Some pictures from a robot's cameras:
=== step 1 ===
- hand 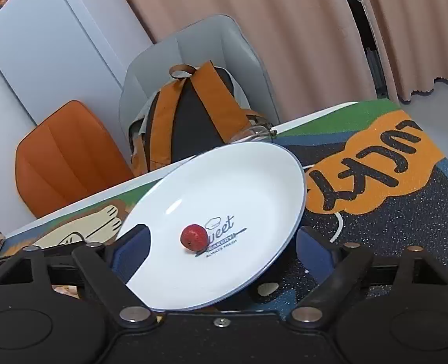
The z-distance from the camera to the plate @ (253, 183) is 12.1 inches.
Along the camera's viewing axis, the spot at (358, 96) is 54.7 inches out.
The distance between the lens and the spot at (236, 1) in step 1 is 46.5 inches.
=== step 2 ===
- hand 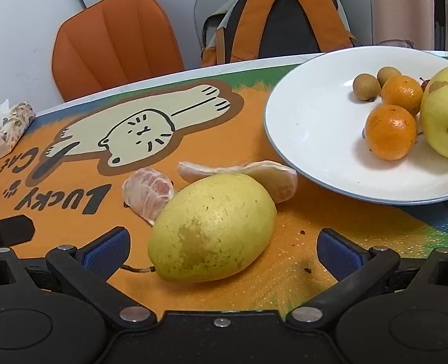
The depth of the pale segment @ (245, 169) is 7.4 inches.
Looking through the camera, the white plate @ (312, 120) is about 9.8 inches away.
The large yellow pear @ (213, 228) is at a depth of 6.1 inches.
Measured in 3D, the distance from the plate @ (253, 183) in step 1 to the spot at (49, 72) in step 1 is 42.3 inches.
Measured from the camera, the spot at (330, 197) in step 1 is 10.3 inches away.
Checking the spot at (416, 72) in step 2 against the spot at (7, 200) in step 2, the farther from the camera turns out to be the spot at (7, 200) in step 2.
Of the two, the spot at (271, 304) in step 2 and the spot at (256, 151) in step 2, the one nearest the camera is the spot at (271, 304) in step 2.
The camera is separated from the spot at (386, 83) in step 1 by 52.1 inches.
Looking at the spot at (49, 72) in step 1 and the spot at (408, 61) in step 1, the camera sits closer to the spot at (49, 72) in step 1.
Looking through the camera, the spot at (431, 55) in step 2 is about 8.7 inches away.
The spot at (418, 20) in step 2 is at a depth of 40.3 inches.
